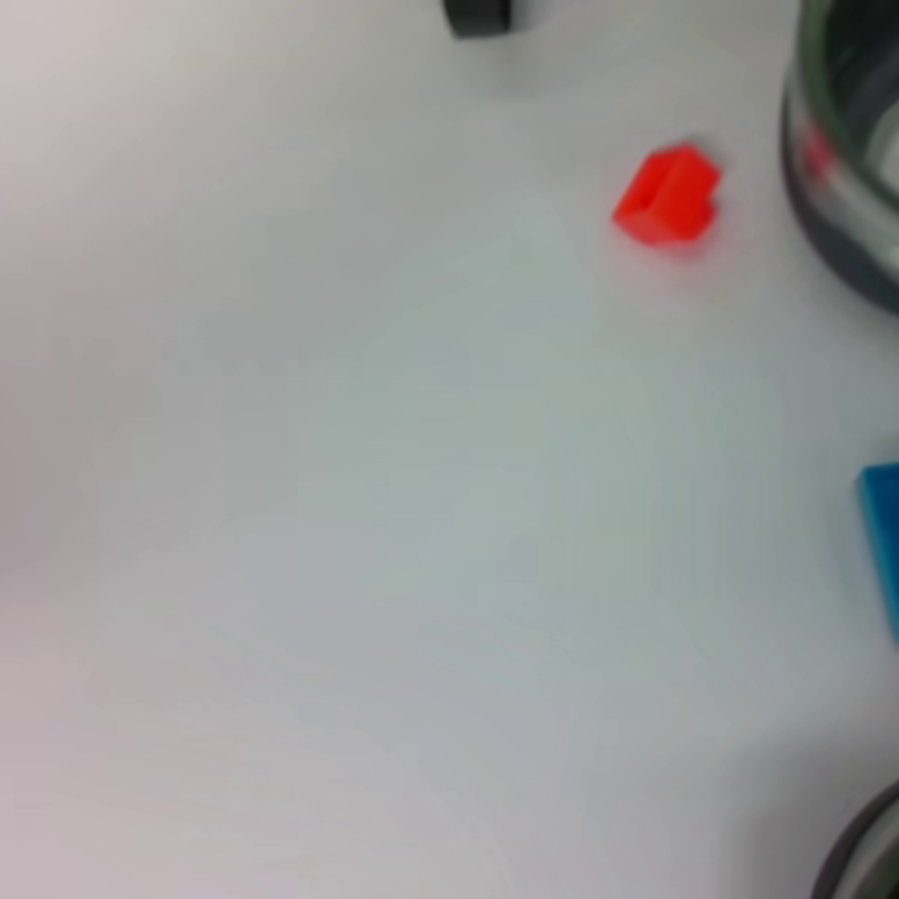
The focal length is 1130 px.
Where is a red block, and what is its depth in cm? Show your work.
Location: (663, 206)
Edge pixels: (644, 242), (701, 156)
Size in the image = sqrt((701 - 644)^2 + (242 - 156)^2) = 103 px
Physical size ≈ 2.1 cm
Distance = focal length * physical size / size in the image = 1130 * 2.1 / 103 = 23.0 cm
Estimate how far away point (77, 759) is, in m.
0.226
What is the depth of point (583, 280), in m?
0.234
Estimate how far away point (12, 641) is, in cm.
23.2
